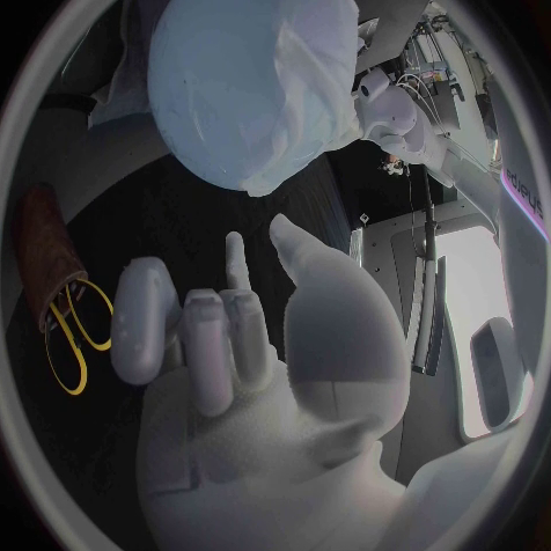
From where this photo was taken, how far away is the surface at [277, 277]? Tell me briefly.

Measured from the camera, the surface at [277, 277] is 0.942 m away.

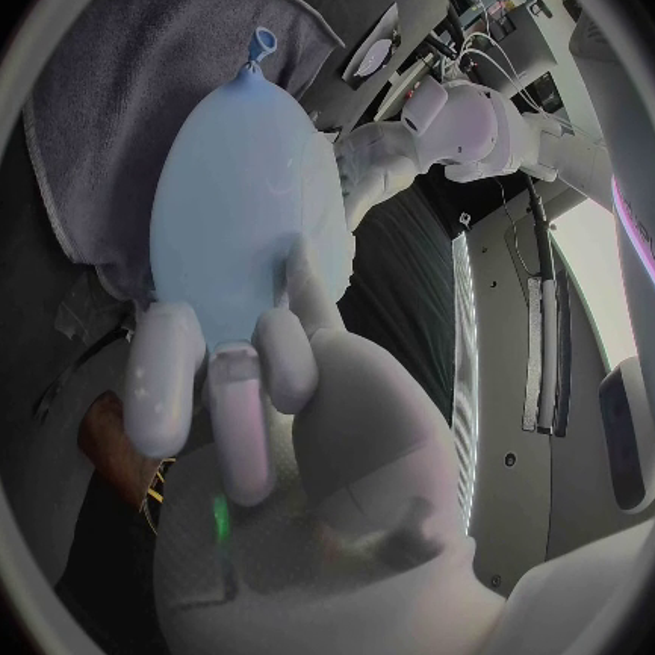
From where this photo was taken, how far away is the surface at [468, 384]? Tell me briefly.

Measured from the camera, the surface at [468, 384] is 1.378 m away.

